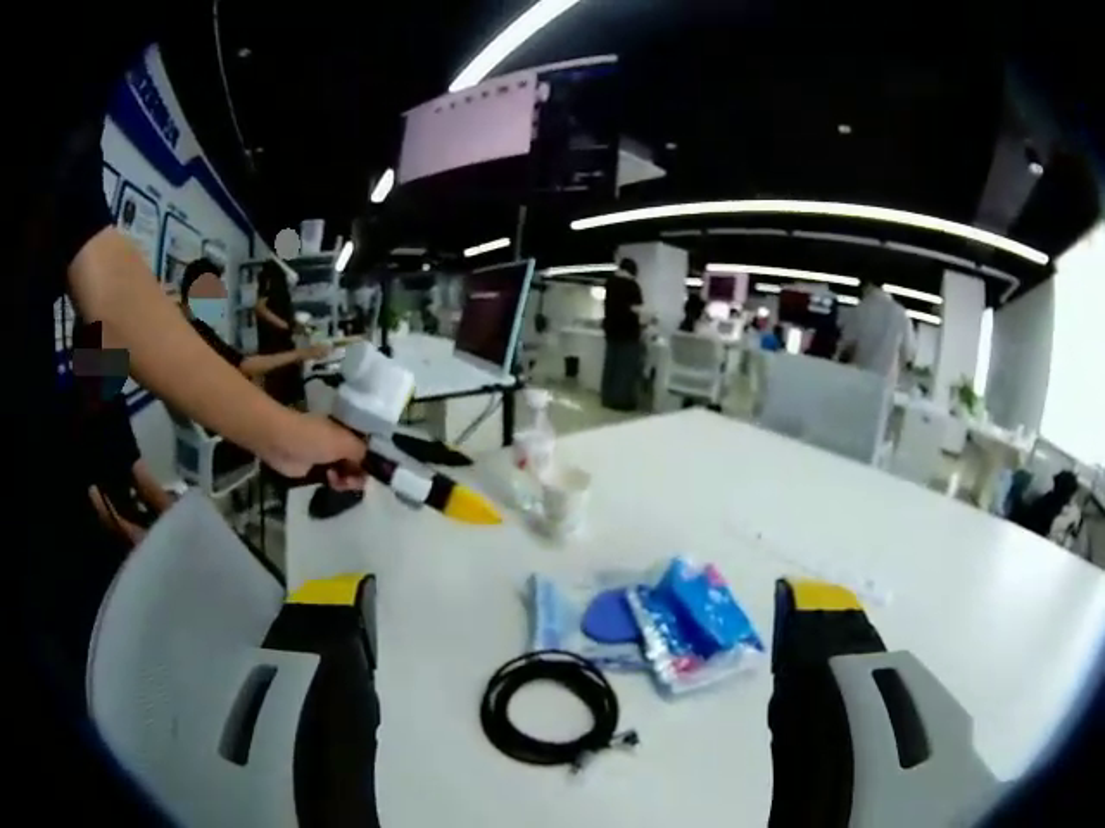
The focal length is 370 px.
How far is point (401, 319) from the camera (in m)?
2.781
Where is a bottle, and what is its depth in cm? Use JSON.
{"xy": [536, 444], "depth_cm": 50.9}
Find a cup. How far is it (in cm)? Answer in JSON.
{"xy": [561, 513], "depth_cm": 45.3}
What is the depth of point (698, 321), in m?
2.730
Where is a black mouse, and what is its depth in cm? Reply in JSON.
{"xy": [328, 504], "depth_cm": 46.1}
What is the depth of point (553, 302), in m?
5.438
